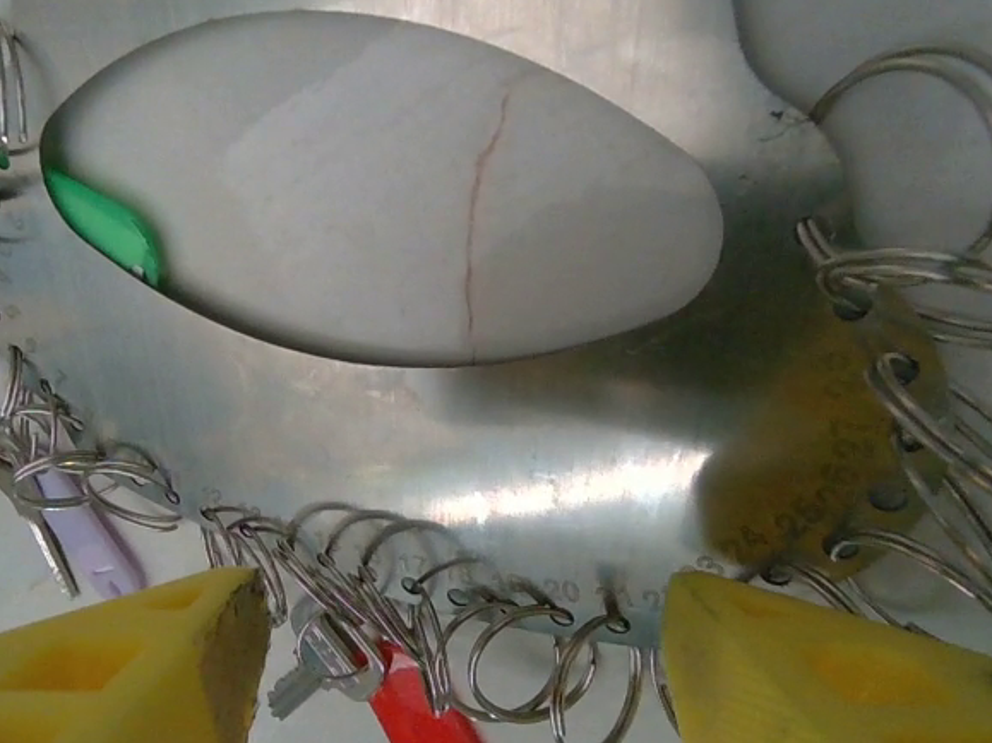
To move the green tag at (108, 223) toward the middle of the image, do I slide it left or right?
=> right
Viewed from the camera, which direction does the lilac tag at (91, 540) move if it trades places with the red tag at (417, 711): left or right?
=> right
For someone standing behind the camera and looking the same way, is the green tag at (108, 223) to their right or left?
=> left
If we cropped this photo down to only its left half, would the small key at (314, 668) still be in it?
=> yes
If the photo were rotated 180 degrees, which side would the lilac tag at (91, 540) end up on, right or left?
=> right
